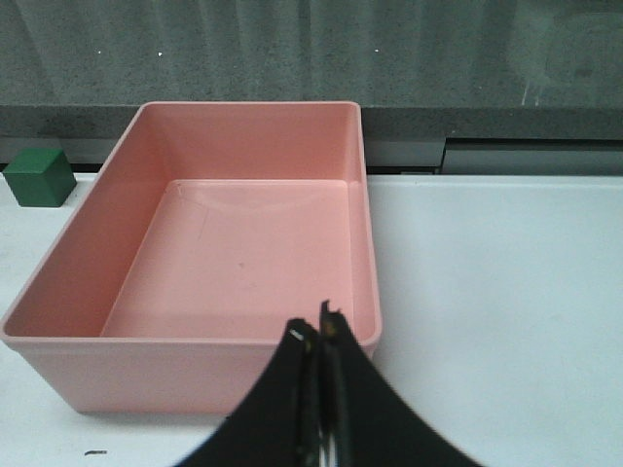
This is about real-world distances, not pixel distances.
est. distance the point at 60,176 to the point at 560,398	54.5 centimetres
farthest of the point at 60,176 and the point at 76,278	the point at 60,176
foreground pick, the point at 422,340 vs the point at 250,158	the point at 422,340
